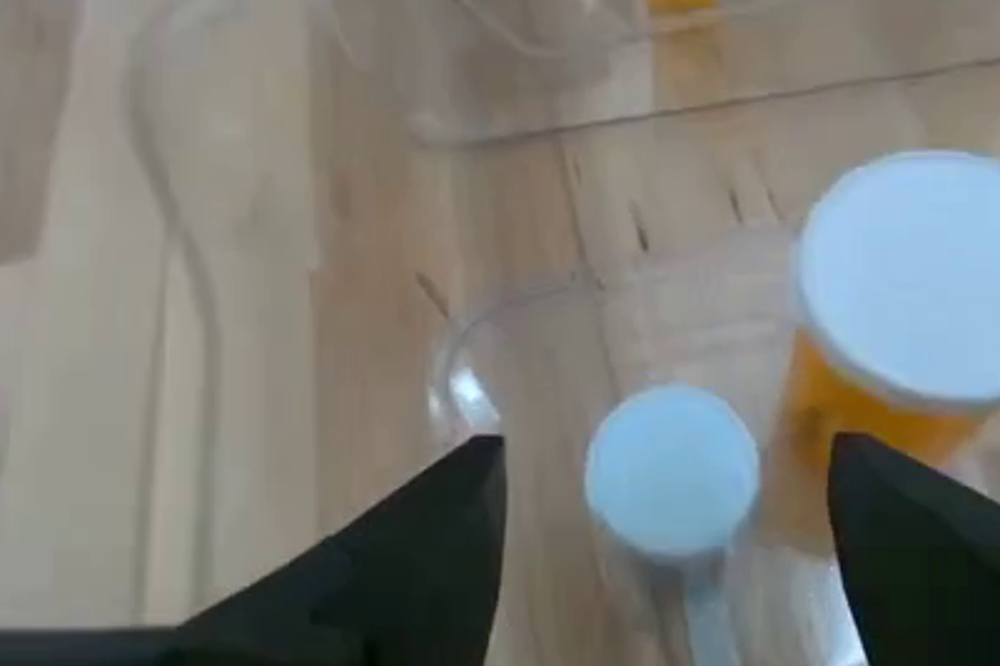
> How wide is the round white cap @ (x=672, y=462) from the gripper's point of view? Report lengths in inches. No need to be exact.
1 inch
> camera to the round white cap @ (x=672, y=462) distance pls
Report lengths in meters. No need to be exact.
0.14 meters
